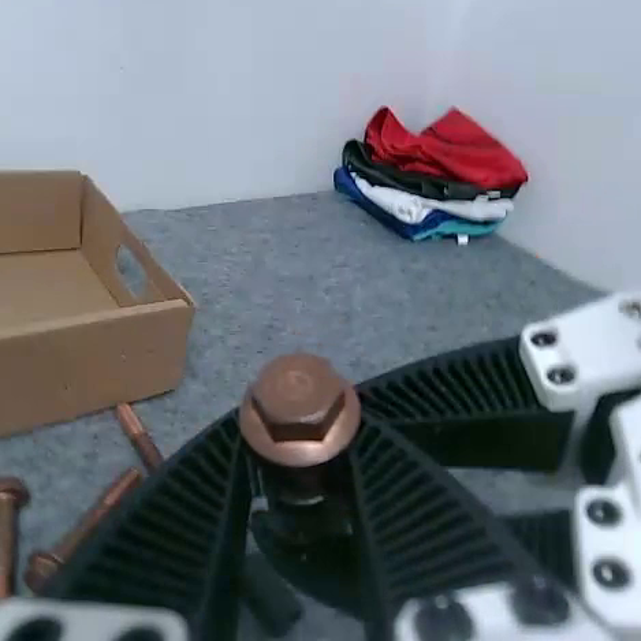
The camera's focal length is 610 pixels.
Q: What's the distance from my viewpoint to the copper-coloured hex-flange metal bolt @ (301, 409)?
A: I'd estimate 111 millimetres.
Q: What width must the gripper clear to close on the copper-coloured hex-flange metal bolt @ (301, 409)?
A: I'd estimate 21 millimetres.
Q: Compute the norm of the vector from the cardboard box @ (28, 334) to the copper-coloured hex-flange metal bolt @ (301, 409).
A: About 237 millimetres, straight-line.
